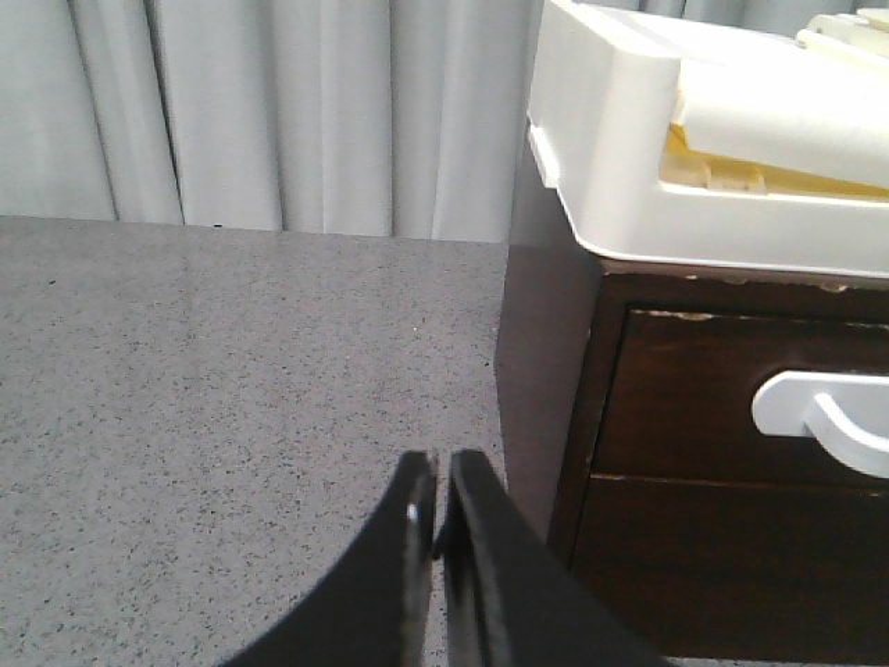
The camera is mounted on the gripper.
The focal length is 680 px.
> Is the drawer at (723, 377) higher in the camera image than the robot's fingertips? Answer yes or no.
Yes.
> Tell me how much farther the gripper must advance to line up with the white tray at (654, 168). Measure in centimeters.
Roughly 14.8 cm.
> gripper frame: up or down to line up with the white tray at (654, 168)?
Move the gripper up.
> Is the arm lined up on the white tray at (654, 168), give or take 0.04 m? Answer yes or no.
no
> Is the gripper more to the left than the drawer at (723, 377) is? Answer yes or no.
yes
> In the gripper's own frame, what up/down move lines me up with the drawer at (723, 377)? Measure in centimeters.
Move the gripper 4.9 cm down.
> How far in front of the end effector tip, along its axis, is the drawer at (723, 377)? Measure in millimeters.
143 mm from the fingertips.
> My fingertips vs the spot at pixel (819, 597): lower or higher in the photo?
The fingertips are higher in the photo.
